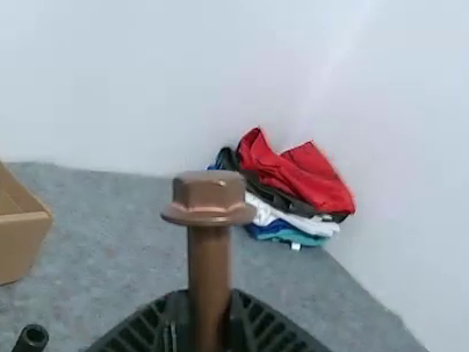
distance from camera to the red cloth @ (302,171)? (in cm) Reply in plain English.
I'd say 79.7 cm.
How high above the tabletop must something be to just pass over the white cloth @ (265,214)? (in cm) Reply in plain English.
It reaches 4.5 cm.
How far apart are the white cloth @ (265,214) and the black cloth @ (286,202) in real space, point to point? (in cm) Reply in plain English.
Looks like 3.9 cm.
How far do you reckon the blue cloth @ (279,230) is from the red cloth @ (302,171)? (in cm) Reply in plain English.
Straight line: 11.9 cm.
